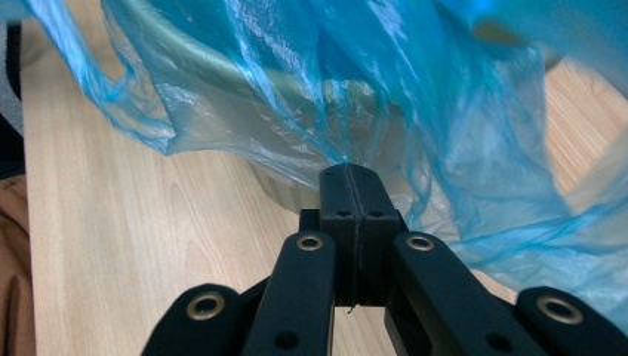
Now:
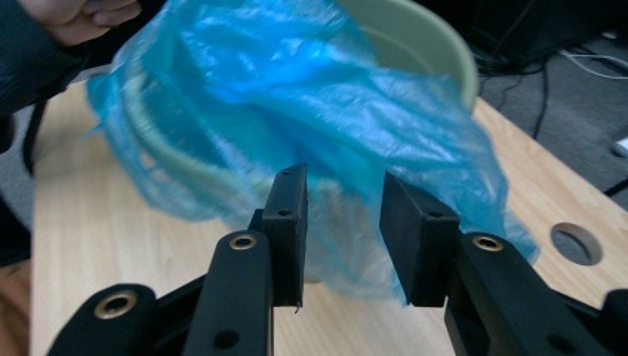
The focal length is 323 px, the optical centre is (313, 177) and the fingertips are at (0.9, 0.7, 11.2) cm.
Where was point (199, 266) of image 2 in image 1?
[207, 193]
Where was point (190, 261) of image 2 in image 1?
[197, 188]
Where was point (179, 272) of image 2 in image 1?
[185, 199]
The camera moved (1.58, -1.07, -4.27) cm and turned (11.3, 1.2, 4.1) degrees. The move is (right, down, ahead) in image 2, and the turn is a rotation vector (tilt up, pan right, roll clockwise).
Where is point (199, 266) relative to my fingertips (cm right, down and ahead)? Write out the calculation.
Same point in image 1: (207, 193)
Lens distortion: small
Without the rotation = (207, 193) rotated by (-11.3, -1.2, -4.1) degrees = (200, 267)
Disparity in x = 200 - 199 = 1 px, too small to triangulate
Estimated depth ≈ 32.7 cm
Right of the camera = (x - centre x) * depth / focal length = (199 - 313) * 32.7 / 323 = -11.5 cm
Down from the camera = (y - centre y) * depth / focal length = (266 - 177) * 32.7 / 323 = 9.0 cm
Offset = (right, down, depth) - fingertips = (-11.5, 9.0, 32.7) - (0.9, 0.7, 11.2) = (-12.4, 8.3, 21.5) cm
Between the fingers? no
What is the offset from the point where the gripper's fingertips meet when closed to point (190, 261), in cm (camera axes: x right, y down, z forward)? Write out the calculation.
Same point in image 1: (197, 188)
Lens distortion: small
Without the rotation = (197, 188) rotated by (-11.3, -1.2, -4.1) degrees = (189, 262)
Disparity in x = 189 - 190 = -1 px, too small to triangulate
Estimated depth ≈ 33.0 cm
Right of the camera = (x - centre x) * depth / focal length = (190 - 313) * 33.0 / 323 = -12.6 cm
Down from the camera = (y - centre y) * depth / focal length = (261 - 177) * 33.0 / 323 = 8.6 cm
Offset = (right, down, depth) - fingertips = (-12.6, 8.6, 33.0) - (0.9, 0.7, 11.2) = (-13.5, 7.9, 21.8) cm
Between the fingers? no
